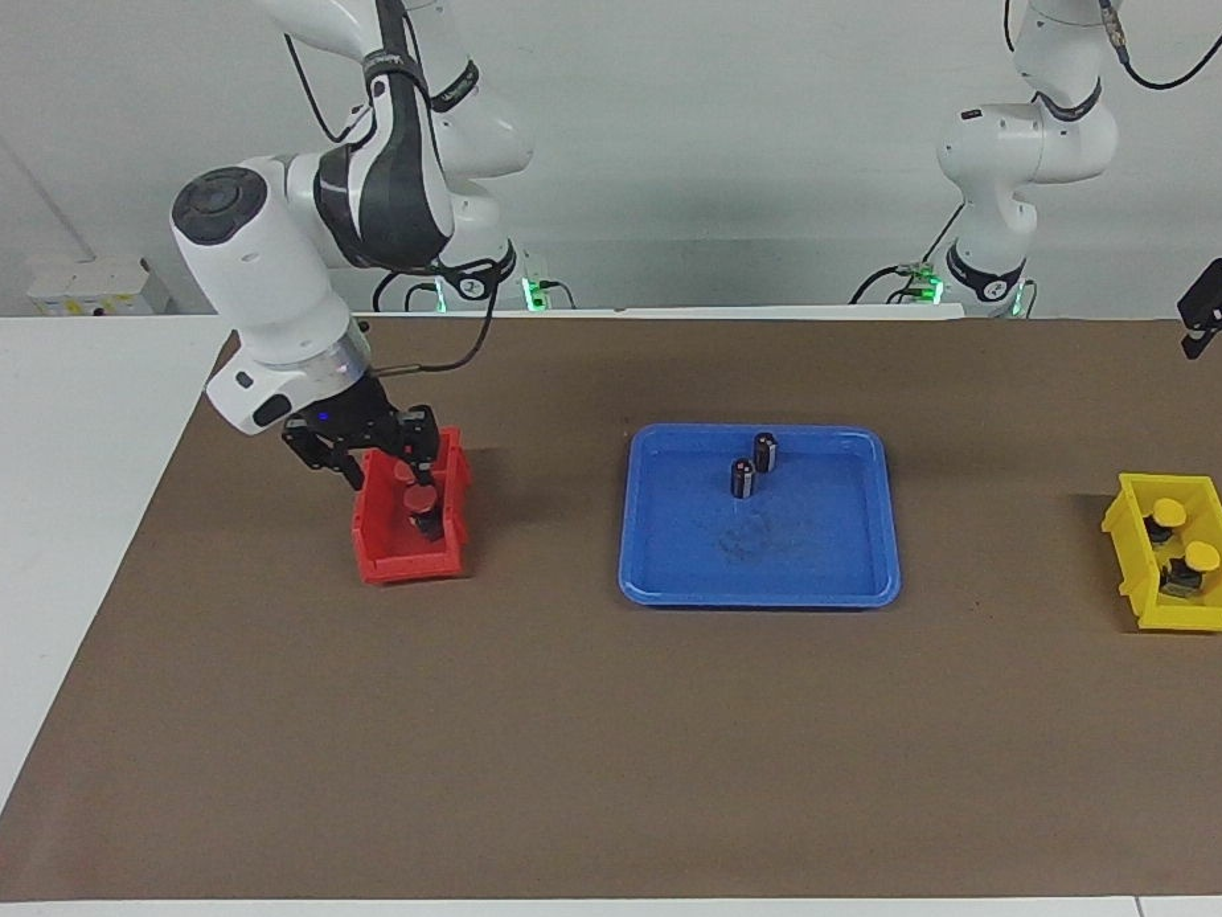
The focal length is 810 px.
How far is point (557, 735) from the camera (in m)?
0.877
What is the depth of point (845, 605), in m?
0.963
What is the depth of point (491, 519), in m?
1.030
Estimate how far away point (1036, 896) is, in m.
0.787
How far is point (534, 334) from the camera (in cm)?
121.8
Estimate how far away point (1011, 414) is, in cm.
113.8
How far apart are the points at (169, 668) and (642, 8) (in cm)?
129.0
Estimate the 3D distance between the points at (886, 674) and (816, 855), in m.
0.212
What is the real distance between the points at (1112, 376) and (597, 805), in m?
0.918
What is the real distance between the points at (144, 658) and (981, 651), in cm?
95.2
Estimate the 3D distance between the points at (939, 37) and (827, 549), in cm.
109.2
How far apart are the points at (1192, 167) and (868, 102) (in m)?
0.753
